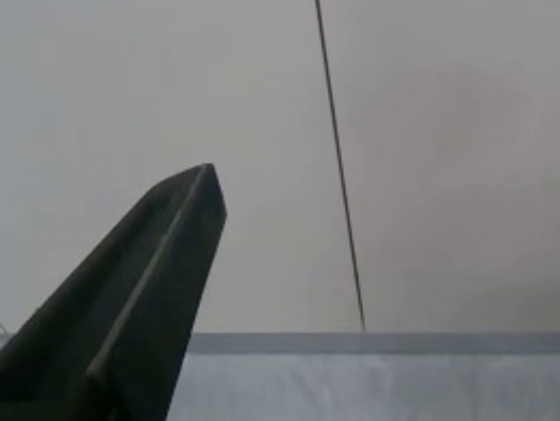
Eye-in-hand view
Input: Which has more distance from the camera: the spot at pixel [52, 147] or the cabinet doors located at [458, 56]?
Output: The spot at pixel [52, 147]
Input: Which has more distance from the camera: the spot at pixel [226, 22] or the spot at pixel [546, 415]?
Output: The spot at pixel [546, 415]
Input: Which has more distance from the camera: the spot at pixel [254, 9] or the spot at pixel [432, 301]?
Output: The spot at pixel [432, 301]
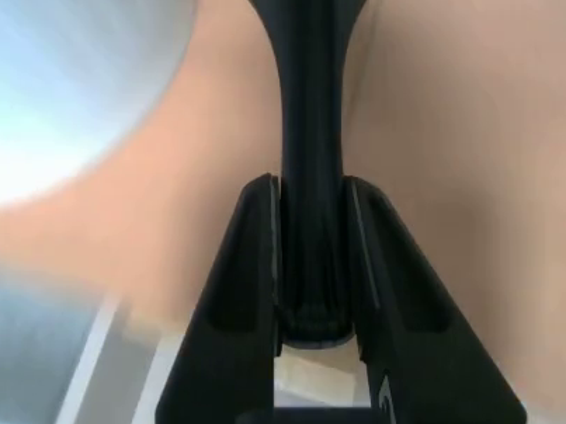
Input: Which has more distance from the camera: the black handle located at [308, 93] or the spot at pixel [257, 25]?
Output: The spot at pixel [257, 25]
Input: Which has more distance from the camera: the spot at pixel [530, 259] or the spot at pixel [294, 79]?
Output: The spot at pixel [530, 259]
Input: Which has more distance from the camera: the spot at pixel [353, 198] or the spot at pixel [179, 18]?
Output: The spot at pixel [179, 18]
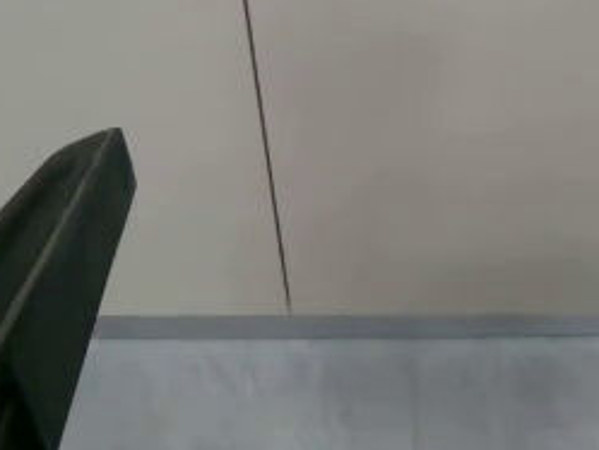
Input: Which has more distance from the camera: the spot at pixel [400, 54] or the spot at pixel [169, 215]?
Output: The spot at pixel [169, 215]
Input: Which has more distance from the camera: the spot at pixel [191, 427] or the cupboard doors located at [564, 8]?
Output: The spot at pixel [191, 427]
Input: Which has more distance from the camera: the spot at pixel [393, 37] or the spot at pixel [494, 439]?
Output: The spot at pixel [494, 439]
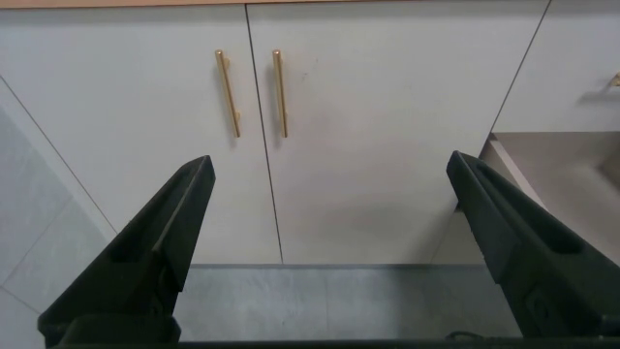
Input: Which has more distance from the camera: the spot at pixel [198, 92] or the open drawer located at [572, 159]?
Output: The open drawer located at [572, 159]
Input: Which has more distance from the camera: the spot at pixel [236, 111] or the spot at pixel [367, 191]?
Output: The spot at pixel [367, 191]
